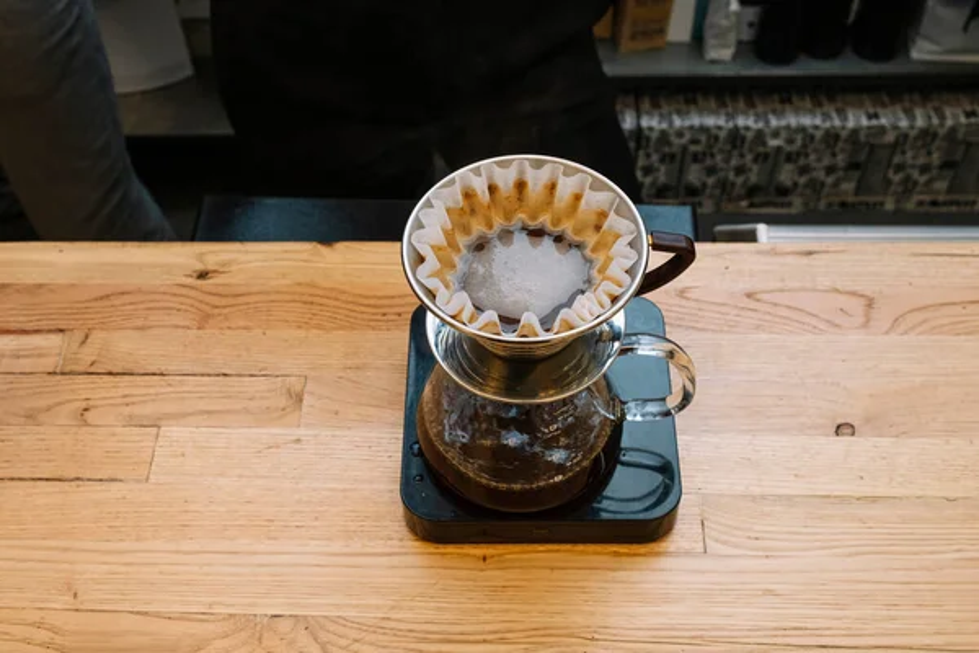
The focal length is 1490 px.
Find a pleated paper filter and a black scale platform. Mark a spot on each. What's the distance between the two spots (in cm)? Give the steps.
Pleated paper filter: at (524, 248), depth: about 74.2 cm
Black scale platform: at (607, 498), depth: about 80.2 cm
Gap across the image: about 13.9 cm
Depth gap = 80.2 - 74.2 = 6.0 cm
Total distance = sqrt(gap across the image^2 + depth gap^2) = sqrt(13.9^2 + 6.0^2) = 15.1 cm
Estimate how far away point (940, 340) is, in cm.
88.0
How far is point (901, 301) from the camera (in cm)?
89.8
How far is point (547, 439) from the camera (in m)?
0.79
